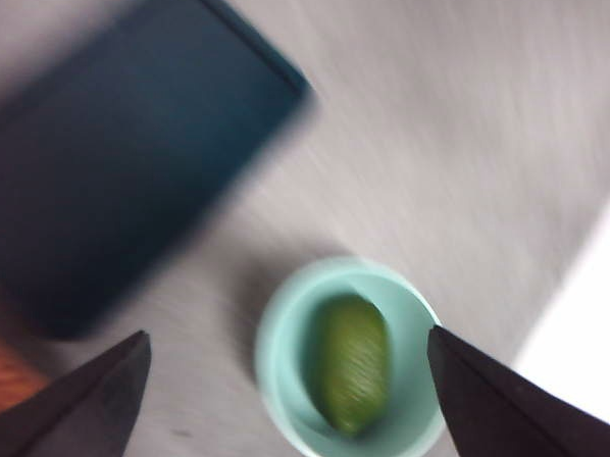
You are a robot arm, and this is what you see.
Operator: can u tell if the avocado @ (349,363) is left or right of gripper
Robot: Right
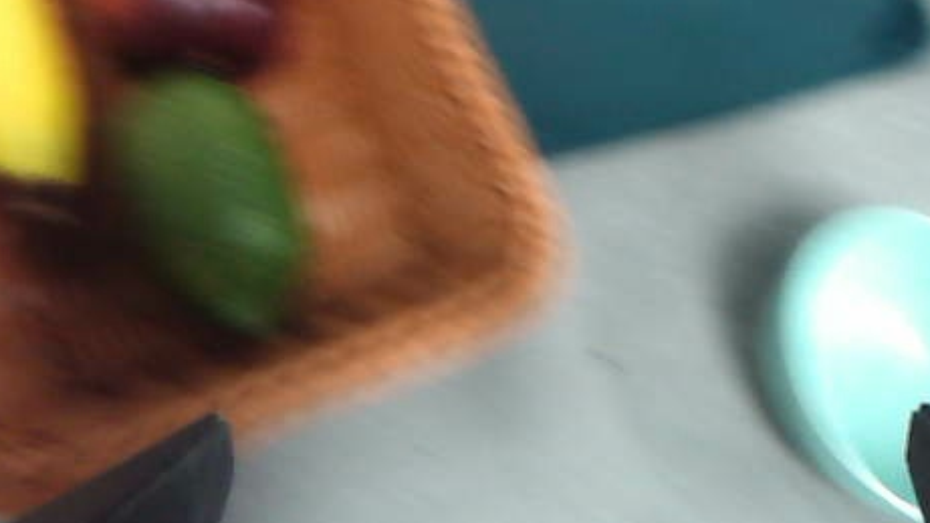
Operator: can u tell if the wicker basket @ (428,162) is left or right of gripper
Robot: Left
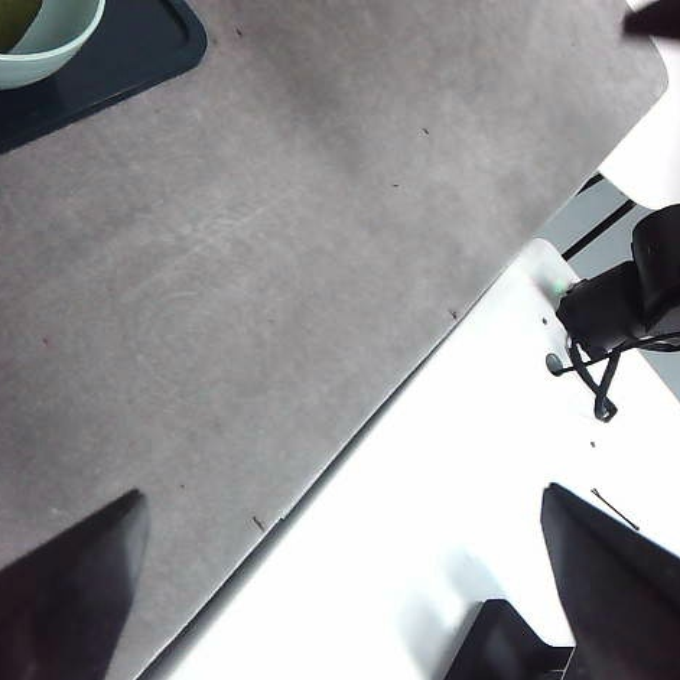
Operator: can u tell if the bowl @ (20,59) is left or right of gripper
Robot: Left
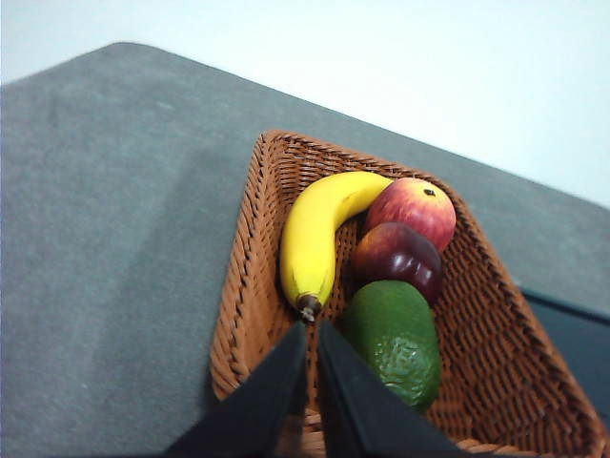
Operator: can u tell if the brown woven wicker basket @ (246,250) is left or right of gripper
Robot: Left
